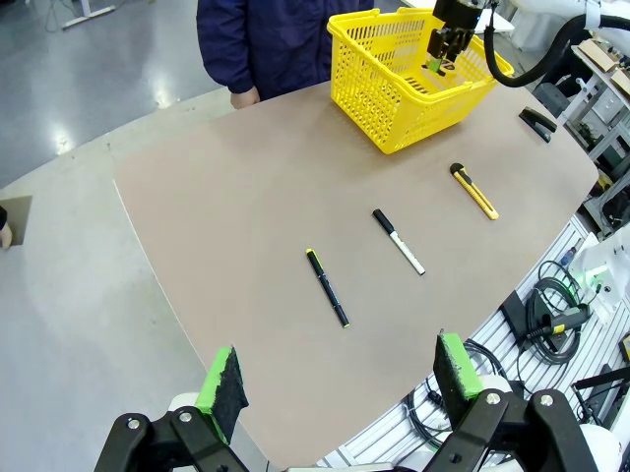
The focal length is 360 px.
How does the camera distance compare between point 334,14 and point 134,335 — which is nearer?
point 334,14

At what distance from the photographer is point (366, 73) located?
56.9cm

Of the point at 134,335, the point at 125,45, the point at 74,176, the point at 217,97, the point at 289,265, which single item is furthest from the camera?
the point at 125,45

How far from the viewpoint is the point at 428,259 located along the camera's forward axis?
1.951ft

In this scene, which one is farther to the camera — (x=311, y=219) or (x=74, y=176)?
(x=74, y=176)

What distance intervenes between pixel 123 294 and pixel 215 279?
1002 mm

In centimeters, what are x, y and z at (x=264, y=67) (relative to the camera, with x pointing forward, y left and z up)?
(85.8, 13.0, 45.5)

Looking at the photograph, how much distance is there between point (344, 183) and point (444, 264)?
0.753ft

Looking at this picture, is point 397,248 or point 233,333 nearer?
point 233,333

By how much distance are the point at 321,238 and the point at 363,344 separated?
182 millimetres

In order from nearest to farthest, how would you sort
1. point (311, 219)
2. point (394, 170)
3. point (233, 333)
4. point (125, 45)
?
point (233, 333), point (311, 219), point (394, 170), point (125, 45)

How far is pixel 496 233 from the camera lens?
65.1 cm

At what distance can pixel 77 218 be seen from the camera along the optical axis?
4.542ft

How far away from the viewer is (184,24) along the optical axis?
2222 millimetres

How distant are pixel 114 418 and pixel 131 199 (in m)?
1.010

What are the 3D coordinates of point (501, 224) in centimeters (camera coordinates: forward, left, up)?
(66.5, -38.6, 3.2)

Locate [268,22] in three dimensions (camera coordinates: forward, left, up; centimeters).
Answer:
(73.5, 10.8, 51.9)

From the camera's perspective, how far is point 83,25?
208.9cm

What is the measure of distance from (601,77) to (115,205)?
9.173ft

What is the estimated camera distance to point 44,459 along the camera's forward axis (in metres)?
0.918

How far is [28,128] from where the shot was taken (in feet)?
5.175

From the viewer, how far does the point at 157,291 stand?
4.334 feet

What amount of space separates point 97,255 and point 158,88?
1092 millimetres
